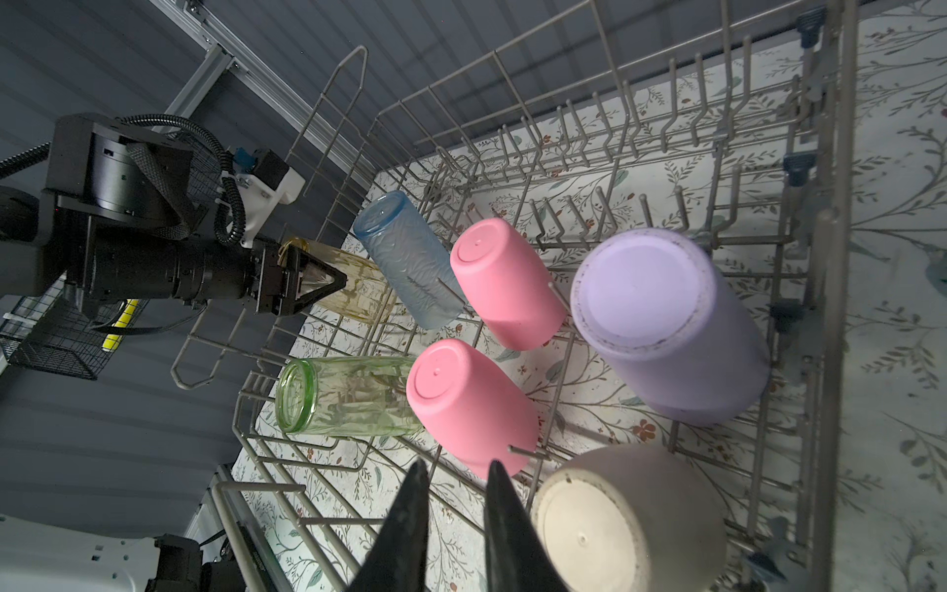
**Question:** How much farther forward along the tool axis is the pink cup at (471, 408) than the fingertips?
**Answer:** approx. 111 mm

**Question:** Which side of the fingers is the pink cup at (471, 408) on, and how far over?
**Answer:** 13 mm to the right

**Question:** How much do the fingers need to go left or right to get in line with the dish rack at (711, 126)?
**Answer:** 268 mm to the right

**Question:** How far past the fingertips, in the pointing direction, is the dish rack?
**Answer:** approx. 309 mm

